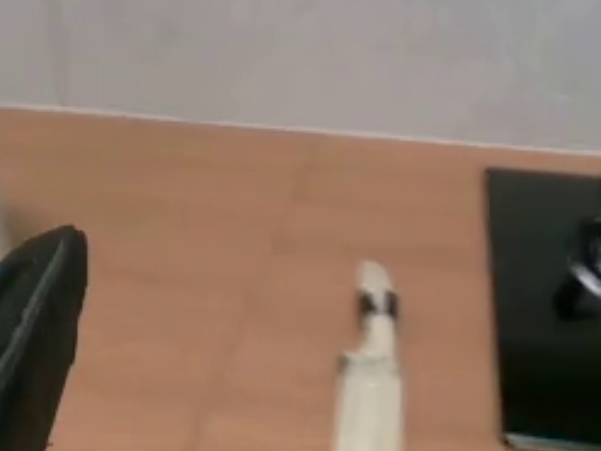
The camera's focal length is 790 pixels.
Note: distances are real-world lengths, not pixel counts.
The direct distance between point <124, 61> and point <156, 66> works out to 4cm.
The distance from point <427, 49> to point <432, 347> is 42cm.
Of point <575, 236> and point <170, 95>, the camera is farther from point <170, 95>.
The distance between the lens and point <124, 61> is 96cm.
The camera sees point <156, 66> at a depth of 95cm.
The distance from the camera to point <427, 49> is 89cm.
